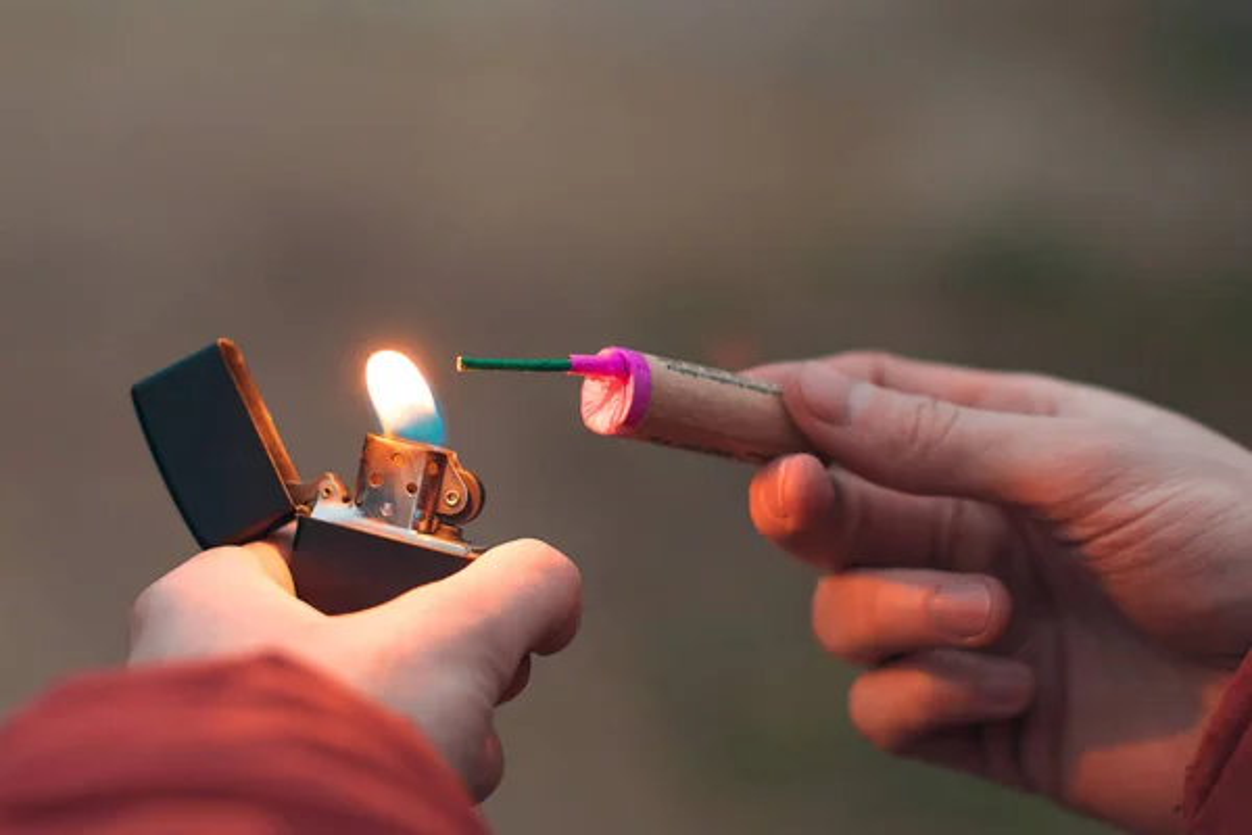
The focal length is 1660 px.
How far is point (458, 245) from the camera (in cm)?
49.4
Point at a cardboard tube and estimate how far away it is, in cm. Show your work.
Pixel: (685, 406)
Endpoints: (570, 372), (804, 437)
Size in the image = sqrt((804 - 570)^2 + (437 - 372)^2) = 243 px
Actual size ≈ 5.2 cm
Distance = focal length * actual size / size in the image = 1660 * 5.2 / 243 = 35.5 cm
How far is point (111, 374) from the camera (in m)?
0.47
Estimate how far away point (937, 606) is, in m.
0.41
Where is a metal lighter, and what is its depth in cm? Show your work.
Pixel: (324, 510)
Endpoints: (132, 397), (466, 564)
Size in the image = sqrt((466 - 132)^2 + (564 - 397)^2) = 373 px
Actual size ≈ 7.4 cm
Distance = focal length * actual size / size in the image = 1660 * 7.4 / 373 = 32.9 cm
